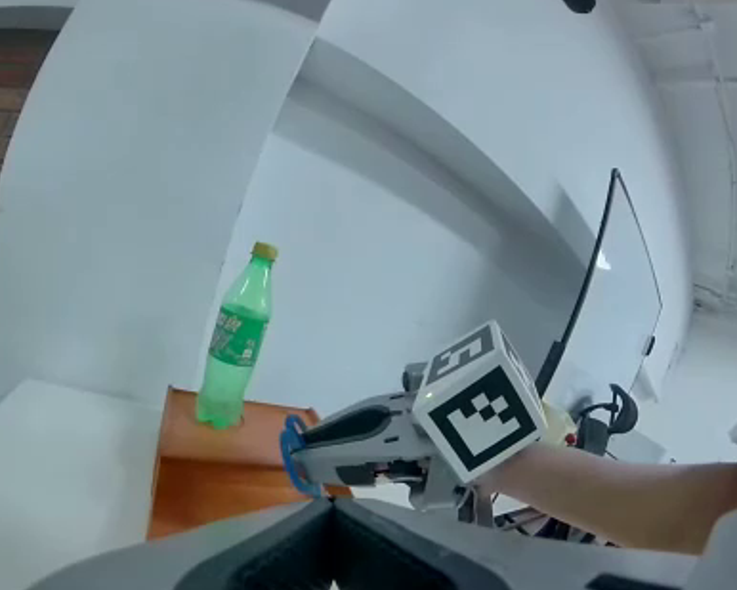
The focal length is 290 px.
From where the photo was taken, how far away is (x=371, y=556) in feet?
0.209

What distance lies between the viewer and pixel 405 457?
0.170 metres

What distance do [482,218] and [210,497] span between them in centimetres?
98.3

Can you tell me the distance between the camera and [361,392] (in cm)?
81.3

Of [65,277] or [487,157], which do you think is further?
[487,157]

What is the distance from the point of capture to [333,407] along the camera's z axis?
30.48 inches

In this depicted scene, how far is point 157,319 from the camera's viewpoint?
0.379 metres

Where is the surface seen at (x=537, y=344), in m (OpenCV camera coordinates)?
(0.751, 0.191, 1.202)

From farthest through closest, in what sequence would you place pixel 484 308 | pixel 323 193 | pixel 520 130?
pixel 484 308
pixel 520 130
pixel 323 193

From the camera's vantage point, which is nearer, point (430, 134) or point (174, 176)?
point (174, 176)

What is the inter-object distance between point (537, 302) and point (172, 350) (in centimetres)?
125.1

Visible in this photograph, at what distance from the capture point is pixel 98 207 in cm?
32.0

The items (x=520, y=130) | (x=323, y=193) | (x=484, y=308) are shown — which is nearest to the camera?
(x=323, y=193)

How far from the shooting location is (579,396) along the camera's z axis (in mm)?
911

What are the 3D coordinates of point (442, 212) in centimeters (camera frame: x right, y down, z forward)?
(20.9, -23.6, 83.7)

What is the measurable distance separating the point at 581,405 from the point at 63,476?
141.7cm

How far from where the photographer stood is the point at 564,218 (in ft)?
2.899

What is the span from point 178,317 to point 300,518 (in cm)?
42.7

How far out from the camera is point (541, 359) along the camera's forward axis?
1.251 metres

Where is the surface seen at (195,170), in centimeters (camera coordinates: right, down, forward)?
(-24.8, -19.8, 38.3)

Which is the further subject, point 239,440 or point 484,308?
point 484,308

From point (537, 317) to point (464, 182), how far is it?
2.171 feet

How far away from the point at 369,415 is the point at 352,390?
0.577 m
